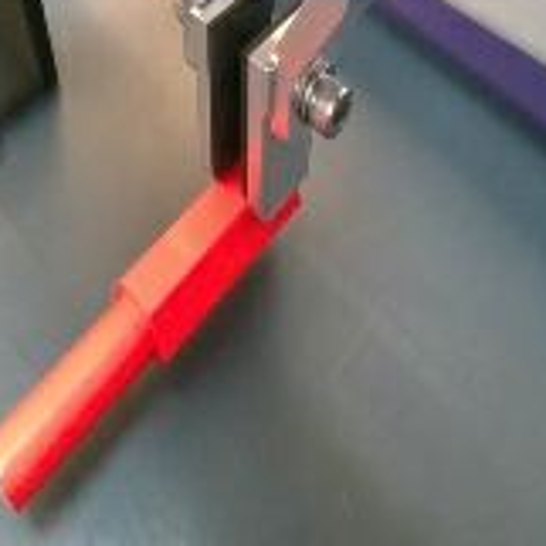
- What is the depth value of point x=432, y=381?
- About 6.5 inches
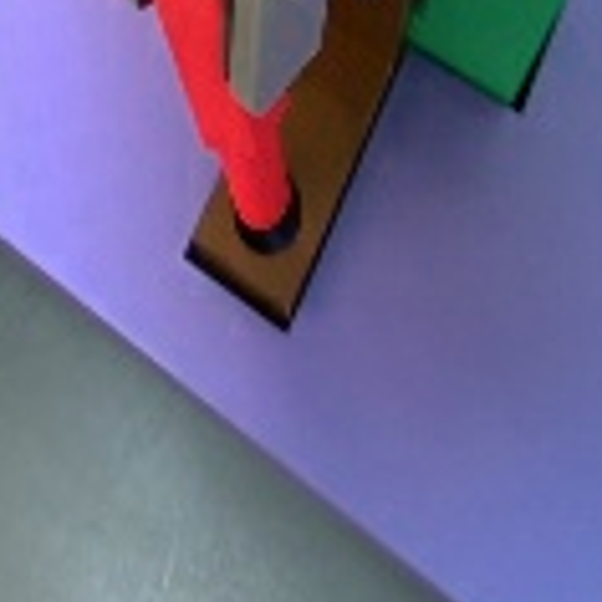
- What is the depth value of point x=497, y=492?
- About 8.6 inches
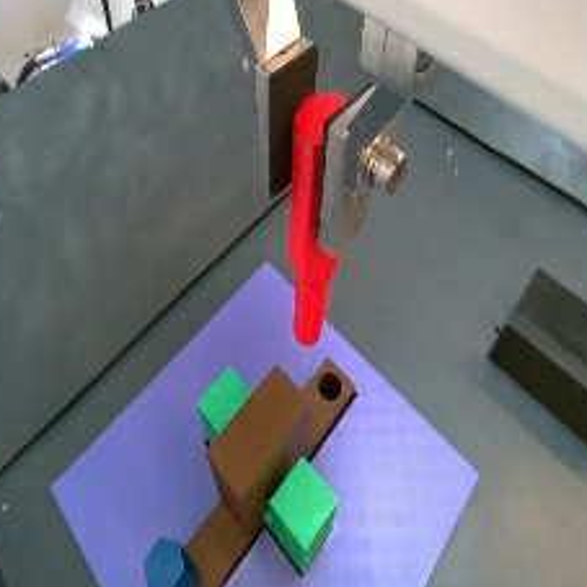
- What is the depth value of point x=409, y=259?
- About 18.7 inches
